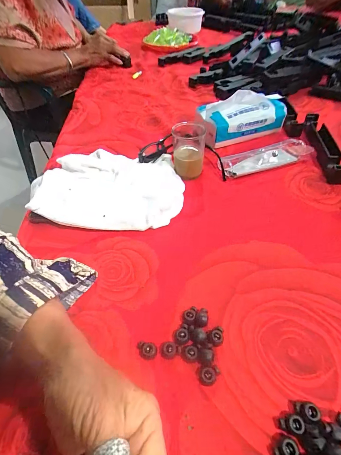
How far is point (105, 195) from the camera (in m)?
0.379
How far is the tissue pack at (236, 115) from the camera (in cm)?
48.3
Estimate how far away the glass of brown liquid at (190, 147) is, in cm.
40.5
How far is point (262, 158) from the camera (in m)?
0.426
